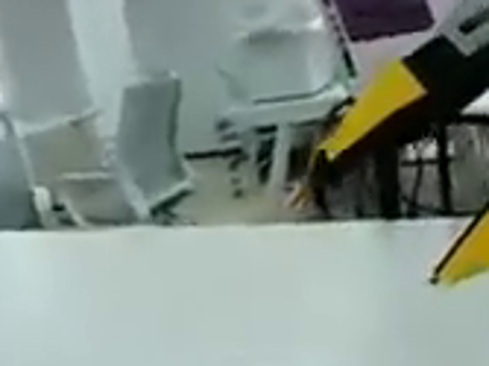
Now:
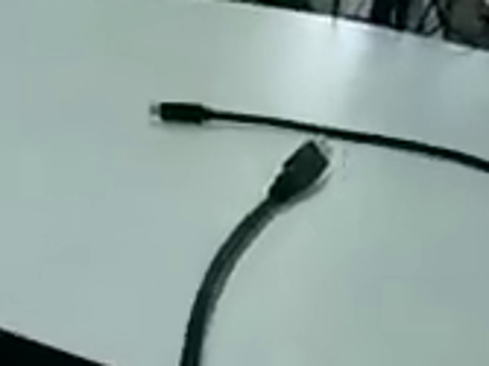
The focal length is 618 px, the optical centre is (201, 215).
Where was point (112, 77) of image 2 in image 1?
[104, 361]
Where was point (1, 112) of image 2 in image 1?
out of view
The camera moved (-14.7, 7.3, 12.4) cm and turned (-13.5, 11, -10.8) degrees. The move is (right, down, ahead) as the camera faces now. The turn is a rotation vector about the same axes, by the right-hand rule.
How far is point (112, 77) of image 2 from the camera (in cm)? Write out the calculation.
In image 1: (104, 361)
Lens distortion: small
Without the rotation = (104, 361) rotated by (13.5, -11, 10.8) degrees = (-32, 184)
Disparity in x = -32 - 112 = -144 px
Pixels from centre = -32 - 201 = -233 px
Depth = (focal length * move right - pixels from centre * move ahead) / disparity = (618 * (-14.7) - (-233) * 12.4) / (-144) = (-9084.6 - (-2889.2)) / (-144) = -6195.4 / (-144) = 43.0 cm
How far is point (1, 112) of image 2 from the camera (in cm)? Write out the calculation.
In image 1: out of view, so can't triangulate
Depth: about 35.4 cm
